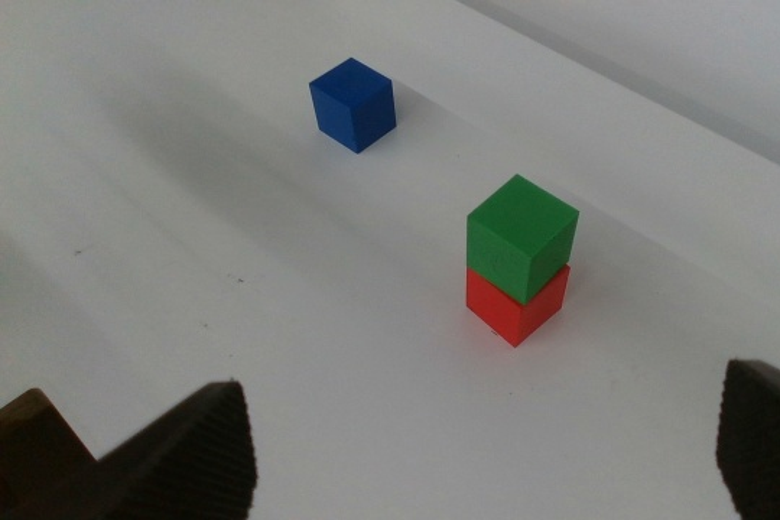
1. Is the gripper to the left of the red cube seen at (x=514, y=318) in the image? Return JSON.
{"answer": true}
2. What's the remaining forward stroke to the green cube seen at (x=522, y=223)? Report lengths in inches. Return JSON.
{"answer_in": 10.7}
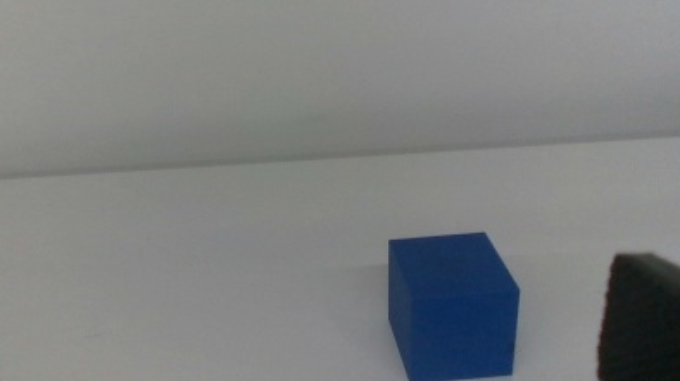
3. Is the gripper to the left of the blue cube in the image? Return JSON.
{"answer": true}
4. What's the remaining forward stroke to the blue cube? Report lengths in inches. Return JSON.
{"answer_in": 7.9}
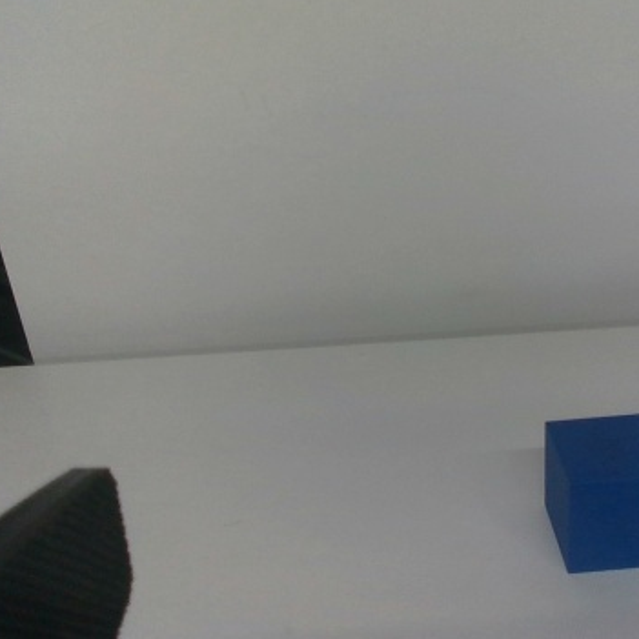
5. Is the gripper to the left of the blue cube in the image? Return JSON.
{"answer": true}
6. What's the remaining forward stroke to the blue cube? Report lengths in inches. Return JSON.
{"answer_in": 8.1}
